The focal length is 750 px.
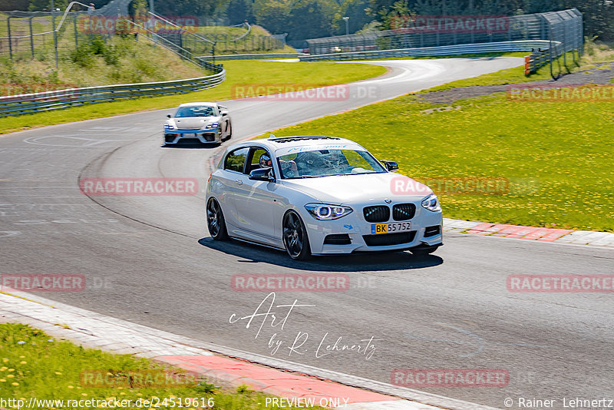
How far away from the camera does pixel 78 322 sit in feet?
24.1

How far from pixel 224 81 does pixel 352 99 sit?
72.3ft

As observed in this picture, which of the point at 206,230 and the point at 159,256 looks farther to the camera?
the point at 206,230

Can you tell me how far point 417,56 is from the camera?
74.9 m

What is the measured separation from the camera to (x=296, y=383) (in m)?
5.88

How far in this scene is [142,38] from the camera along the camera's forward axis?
63875mm

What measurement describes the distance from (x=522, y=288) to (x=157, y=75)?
50834 mm

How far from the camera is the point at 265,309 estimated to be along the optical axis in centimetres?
818

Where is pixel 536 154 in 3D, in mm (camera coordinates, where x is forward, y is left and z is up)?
(21812, -6645, 1453)

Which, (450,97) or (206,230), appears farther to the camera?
(450,97)

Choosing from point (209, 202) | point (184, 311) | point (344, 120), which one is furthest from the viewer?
point (344, 120)

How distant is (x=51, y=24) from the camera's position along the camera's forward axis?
4706cm

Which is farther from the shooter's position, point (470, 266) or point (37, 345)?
point (470, 266)

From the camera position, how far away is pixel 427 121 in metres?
29.0

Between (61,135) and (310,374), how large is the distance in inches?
1051

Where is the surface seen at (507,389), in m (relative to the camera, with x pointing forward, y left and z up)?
(5.81, -1.55, -1.42)

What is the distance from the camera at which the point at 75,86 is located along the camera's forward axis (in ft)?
151

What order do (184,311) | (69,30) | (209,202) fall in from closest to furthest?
(184,311)
(209,202)
(69,30)

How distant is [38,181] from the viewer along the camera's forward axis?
19.6 metres

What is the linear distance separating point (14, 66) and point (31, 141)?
17.3 meters

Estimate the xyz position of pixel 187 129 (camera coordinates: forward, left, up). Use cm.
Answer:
(2717, 430, 272)

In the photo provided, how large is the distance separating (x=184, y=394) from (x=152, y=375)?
482 mm

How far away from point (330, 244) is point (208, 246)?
2.62 meters
